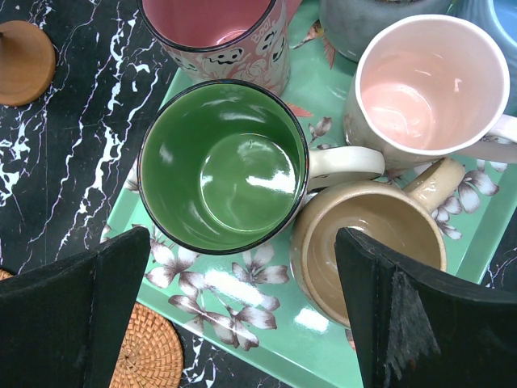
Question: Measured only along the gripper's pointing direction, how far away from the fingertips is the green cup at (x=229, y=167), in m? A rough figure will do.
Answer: 0.12

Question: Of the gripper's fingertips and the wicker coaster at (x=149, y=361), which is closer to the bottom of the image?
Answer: the wicker coaster at (x=149, y=361)

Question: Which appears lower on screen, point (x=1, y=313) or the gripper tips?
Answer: point (x=1, y=313)

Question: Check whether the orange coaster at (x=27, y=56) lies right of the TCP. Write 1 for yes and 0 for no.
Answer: 0

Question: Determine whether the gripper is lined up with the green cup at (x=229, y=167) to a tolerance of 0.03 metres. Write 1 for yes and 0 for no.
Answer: 0

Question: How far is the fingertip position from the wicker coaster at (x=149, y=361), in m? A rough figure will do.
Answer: 0.22

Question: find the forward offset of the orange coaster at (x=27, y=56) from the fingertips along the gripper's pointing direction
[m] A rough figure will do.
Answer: 0.24

